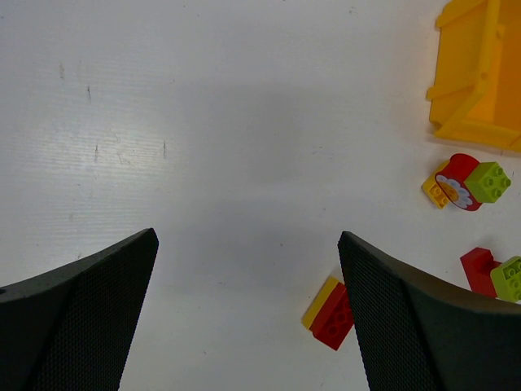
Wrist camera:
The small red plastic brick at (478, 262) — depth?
15.9 inches.

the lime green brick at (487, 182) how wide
1.5 inches.

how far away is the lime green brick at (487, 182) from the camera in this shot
12.9 inches.

